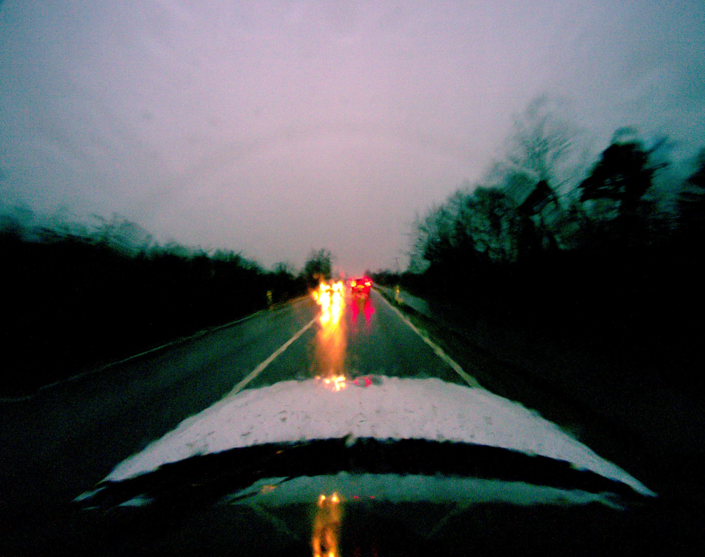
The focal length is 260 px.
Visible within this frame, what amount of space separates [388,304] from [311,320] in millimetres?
6833

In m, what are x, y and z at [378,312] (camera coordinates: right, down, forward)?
(0.93, 1.55, 11.57)

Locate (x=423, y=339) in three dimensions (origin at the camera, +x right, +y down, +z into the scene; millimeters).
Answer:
(1679, 1579, 6746)

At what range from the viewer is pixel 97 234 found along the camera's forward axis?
1938cm

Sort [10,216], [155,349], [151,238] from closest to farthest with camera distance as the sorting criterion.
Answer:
[155,349], [10,216], [151,238]

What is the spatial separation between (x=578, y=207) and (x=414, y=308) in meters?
11.5

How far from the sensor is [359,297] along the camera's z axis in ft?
68.9

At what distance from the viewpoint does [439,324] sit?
944 centimetres

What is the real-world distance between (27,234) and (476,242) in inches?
1137

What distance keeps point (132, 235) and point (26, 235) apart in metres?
12.2

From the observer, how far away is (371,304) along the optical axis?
2093 cm

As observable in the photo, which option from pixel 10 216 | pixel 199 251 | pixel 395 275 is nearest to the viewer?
pixel 10 216

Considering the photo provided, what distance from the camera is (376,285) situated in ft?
68.5

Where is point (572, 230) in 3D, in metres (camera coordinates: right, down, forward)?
(12.05, -2.58, 14.81)

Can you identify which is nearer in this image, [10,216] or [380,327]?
[380,327]

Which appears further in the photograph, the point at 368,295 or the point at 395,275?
the point at 395,275

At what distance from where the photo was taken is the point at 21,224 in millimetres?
15419

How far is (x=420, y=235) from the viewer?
4360 centimetres

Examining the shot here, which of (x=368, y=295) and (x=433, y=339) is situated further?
(x=368, y=295)

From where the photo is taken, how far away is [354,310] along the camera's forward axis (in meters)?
20.9

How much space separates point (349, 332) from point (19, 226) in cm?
2050

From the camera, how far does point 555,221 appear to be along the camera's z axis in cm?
1667

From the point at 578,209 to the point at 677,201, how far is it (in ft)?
59.7
